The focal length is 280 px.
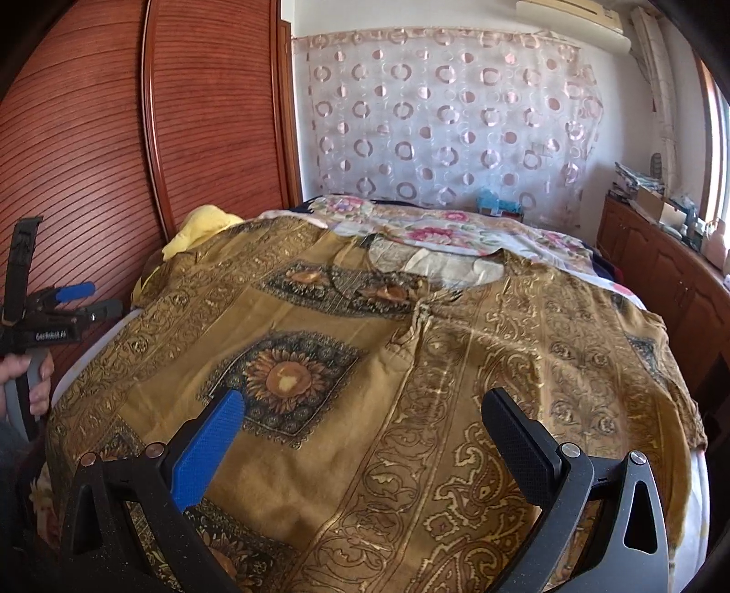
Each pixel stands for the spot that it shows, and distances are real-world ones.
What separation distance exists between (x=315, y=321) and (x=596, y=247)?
2248 millimetres

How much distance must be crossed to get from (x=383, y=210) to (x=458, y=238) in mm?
456

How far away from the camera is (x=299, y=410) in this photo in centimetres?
19.8

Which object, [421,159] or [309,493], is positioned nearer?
[309,493]

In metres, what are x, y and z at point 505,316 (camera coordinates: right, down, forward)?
(0.149, 0.006, 0.271)

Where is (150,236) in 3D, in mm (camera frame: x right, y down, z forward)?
(-716, -249, 718)

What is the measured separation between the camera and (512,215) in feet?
5.242

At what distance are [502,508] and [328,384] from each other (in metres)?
0.158

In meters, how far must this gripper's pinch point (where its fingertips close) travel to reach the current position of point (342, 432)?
0.074

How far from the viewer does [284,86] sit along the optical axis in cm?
102.4

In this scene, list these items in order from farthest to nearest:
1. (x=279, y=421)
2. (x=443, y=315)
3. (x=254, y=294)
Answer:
(x=254, y=294) → (x=443, y=315) → (x=279, y=421)

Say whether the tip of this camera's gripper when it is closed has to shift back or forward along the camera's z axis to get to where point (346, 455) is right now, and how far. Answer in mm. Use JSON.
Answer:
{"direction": "forward", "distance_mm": 39}

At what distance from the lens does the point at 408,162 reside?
183.5 cm

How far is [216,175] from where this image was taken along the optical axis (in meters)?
0.891

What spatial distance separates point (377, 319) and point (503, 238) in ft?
3.452

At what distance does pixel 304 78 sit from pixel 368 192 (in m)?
1.148

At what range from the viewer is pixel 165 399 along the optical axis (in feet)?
0.659

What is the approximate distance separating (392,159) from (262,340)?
1992 mm

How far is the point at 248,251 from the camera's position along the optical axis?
0.380m

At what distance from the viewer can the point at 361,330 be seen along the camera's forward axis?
10.32 inches

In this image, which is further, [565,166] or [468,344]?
[565,166]

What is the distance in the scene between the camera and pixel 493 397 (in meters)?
0.094

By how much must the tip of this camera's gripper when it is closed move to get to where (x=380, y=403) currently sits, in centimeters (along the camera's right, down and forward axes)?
(1.1, 3.2, 7.2)

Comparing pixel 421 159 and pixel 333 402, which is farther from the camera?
pixel 421 159

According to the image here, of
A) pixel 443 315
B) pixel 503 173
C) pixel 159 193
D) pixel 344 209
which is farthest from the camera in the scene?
pixel 503 173

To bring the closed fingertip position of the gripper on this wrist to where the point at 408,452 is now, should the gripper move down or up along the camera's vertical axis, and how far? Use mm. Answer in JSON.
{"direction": "down", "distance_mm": 57}

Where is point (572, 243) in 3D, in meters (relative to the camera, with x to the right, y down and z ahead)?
(0.994, -0.319, 1.050)
